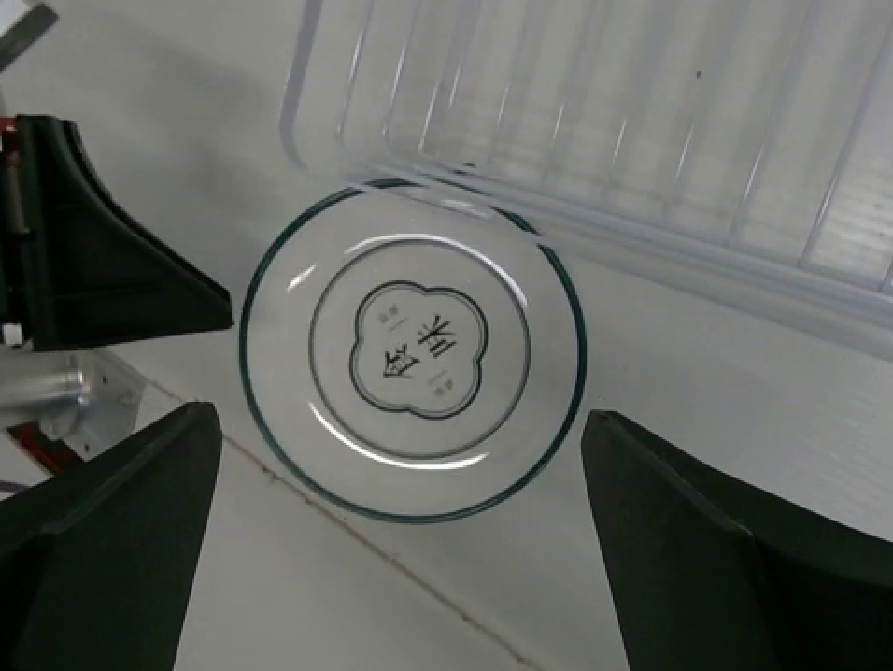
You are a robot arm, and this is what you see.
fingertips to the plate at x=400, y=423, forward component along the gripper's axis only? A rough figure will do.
Around 153 millimetres to go.
